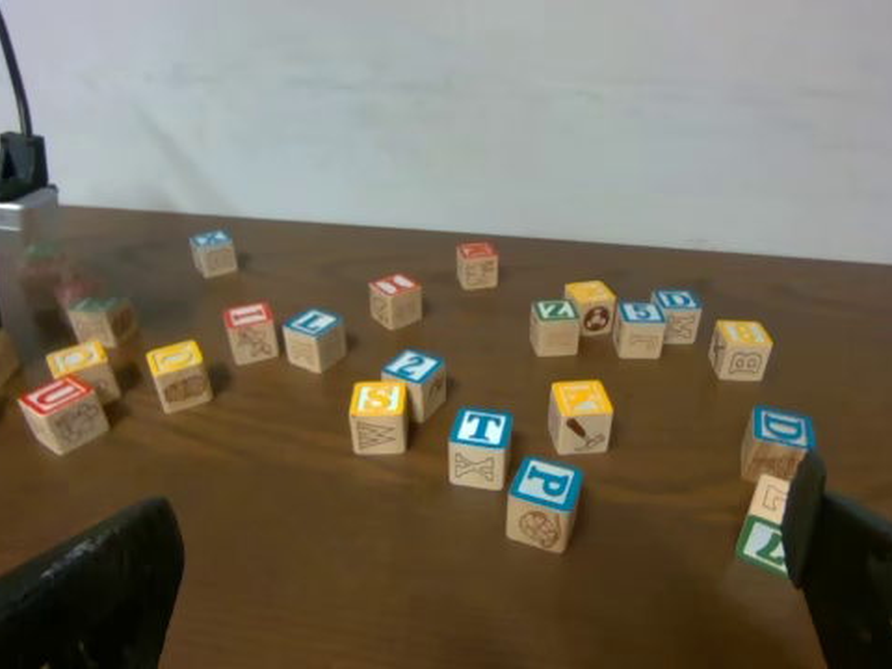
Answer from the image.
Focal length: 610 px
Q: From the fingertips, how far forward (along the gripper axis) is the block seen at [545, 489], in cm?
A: Approx. 15.4 cm.
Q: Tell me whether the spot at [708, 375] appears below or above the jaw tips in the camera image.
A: In the camera image, the spot at [708, 375] is above the jaw tips.
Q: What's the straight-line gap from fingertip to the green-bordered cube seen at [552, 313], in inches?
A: 13.2 in in a straight line.
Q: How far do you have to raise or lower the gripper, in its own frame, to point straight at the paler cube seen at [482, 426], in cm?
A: For the arm to point straight at the paler cube seen at [482, 426], its up/down shift in gripper coordinates is 10.6 cm down.
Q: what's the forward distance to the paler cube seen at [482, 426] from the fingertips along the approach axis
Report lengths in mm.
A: Close to 196 mm.
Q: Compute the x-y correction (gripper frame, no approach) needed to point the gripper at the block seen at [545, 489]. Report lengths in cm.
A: The alignment correction needed for the block seen at [545, 489] in the gripper's own frame is 3.0 cm to the right and 11.2 cm down.
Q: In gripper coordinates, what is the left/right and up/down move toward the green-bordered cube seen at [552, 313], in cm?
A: You'd move 4.9 cm to the right and 9.2 cm down.
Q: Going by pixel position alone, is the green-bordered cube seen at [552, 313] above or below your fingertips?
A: The green-bordered cube seen at [552, 313] appears above the fingertips in the photo.
